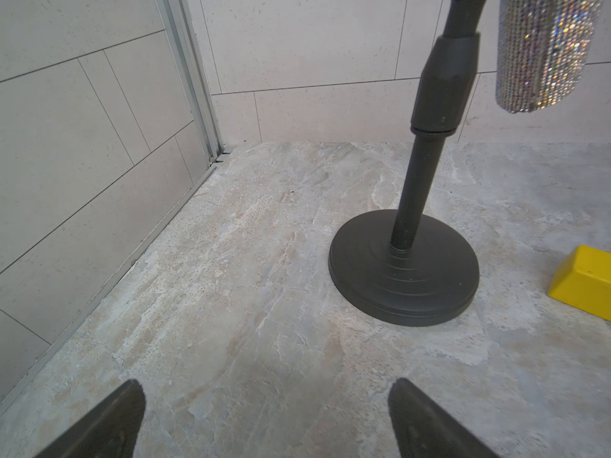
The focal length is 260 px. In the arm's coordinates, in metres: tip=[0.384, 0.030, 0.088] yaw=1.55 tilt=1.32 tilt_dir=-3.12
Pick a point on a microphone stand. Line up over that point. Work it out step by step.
Microphone stand: pixel (403, 264)
Going straight down, the gripper lands at: (289, 443)
Error right in the image ≈ 0.094 m
Error up in the image ≈ 0.097 m
Image right, in the arm's axes = (cos(yaw), sin(yaw)) = (cos(1.55), sin(1.55)) = (0.021, 1.000)
Image up, in the arm's axes = (-sin(yaw), cos(yaw)) = (-1.000, 0.021)
Move = error right · image right + error up · image up = 0.094 · (0.021, 1.000) + 0.097 · (-1.000, 0.021) = (-0.095, 0.096) m
Goal = tip + move = (0.384, 0.030) + (-0.095, 0.096) = (0.289, 0.126) m
Distance to move = √((-0.095)² + 0.096²) = 0.135 m
Already lined up (within 0.02 m)? 0.135 ≥ 0.02, so no
